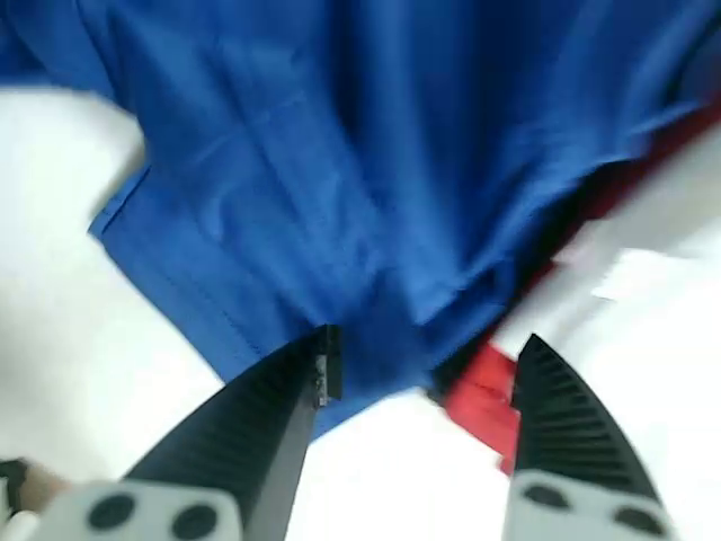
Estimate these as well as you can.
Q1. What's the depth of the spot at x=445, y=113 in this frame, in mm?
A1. 154 mm.

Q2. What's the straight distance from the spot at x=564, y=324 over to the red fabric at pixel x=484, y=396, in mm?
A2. 38 mm.

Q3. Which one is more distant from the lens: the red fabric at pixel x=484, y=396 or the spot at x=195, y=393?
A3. The spot at x=195, y=393.

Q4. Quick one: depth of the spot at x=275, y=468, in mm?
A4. 88 mm.

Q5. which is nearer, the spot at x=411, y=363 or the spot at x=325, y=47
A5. The spot at x=325, y=47.

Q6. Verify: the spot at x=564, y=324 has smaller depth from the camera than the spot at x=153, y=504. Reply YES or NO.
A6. NO.

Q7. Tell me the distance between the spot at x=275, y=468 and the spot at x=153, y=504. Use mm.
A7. 21 mm.

